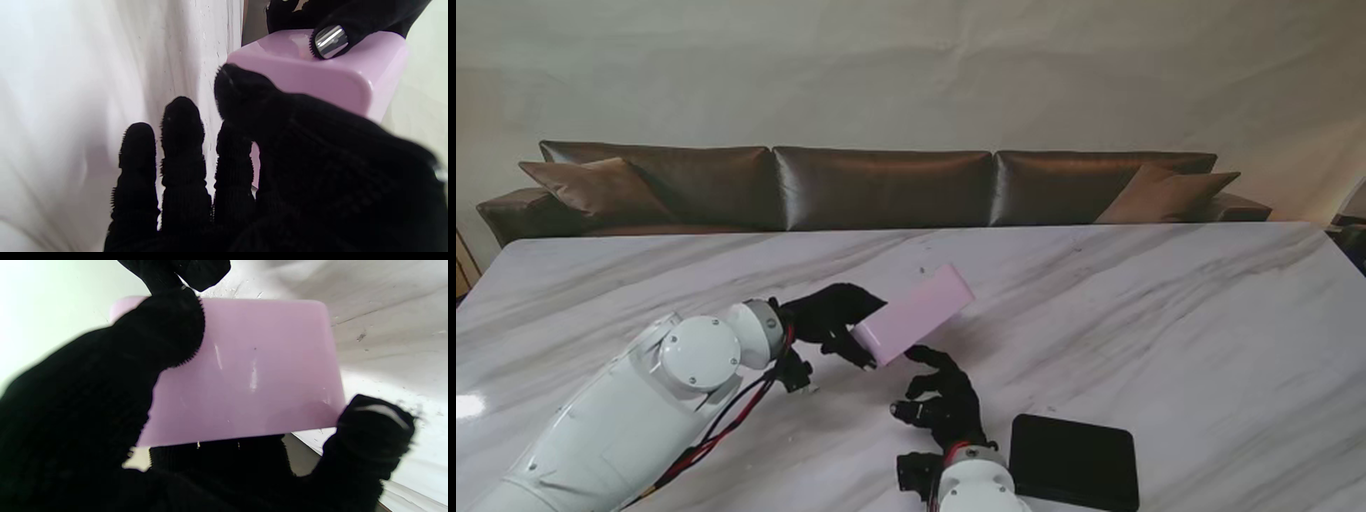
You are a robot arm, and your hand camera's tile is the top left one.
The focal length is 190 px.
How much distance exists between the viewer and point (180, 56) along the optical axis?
0.233 meters

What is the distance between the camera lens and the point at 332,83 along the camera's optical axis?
81mm

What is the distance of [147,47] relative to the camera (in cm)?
17.5

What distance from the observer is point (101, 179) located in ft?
0.448

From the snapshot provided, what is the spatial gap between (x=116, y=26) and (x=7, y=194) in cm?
12.1

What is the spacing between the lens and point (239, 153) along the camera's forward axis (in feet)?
0.398

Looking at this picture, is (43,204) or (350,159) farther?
(43,204)

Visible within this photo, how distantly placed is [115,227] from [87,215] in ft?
0.178

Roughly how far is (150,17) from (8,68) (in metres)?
0.123

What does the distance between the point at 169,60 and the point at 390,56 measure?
18.8cm

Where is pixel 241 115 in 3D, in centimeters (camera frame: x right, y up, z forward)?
(0.6, 0.4, 6.7)

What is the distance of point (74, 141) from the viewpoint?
116 millimetres

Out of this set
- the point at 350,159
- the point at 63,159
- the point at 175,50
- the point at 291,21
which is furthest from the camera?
the point at 175,50

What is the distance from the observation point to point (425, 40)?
430mm

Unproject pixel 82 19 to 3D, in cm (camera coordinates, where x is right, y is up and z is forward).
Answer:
(-8.7, 6.6, 11.7)

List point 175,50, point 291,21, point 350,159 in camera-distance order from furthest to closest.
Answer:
point 175,50 → point 291,21 → point 350,159

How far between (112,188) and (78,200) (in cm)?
2.6

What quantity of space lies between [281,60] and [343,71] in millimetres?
30

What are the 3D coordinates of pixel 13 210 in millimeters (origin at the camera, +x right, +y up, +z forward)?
(-100, -40, 89)

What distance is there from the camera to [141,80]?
17.0cm

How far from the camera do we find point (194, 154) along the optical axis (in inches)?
3.62

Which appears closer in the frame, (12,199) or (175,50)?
(12,199)
